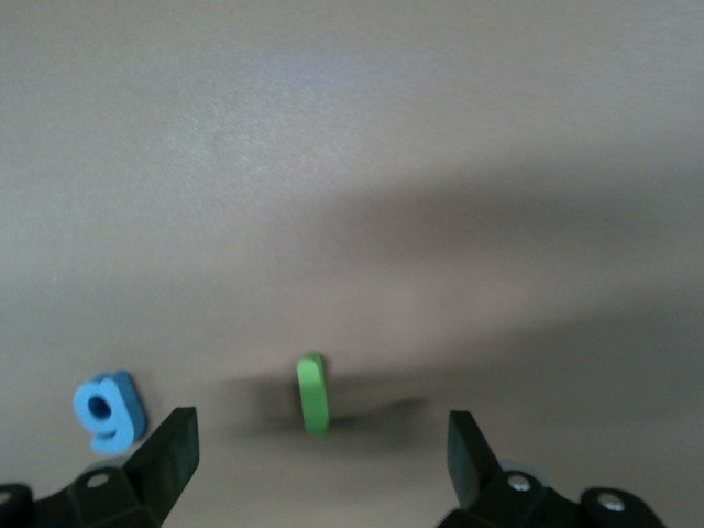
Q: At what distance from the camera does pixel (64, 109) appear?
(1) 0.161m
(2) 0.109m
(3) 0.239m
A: (1) 0.161m
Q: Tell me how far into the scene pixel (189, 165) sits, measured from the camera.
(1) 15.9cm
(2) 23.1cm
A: (1) 15.9cm
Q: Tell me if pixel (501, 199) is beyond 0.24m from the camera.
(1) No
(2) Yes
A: (1) No
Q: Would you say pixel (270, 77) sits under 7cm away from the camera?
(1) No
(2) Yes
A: (1) No
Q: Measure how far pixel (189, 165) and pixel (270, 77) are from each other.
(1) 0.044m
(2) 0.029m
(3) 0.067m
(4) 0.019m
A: (1) 0.044m
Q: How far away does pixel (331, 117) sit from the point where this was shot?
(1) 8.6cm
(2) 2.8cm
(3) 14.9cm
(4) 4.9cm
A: (3) 14.9cm
